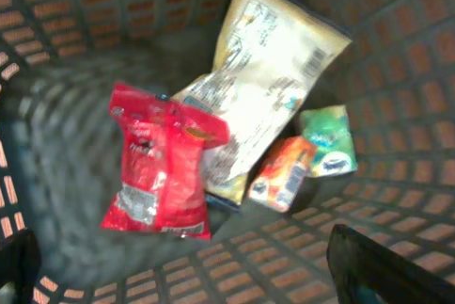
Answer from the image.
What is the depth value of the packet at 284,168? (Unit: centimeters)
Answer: ~30.0cm.
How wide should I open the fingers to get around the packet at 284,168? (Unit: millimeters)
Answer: ~42mm.
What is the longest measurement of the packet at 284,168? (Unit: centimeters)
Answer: ~7.7cm.
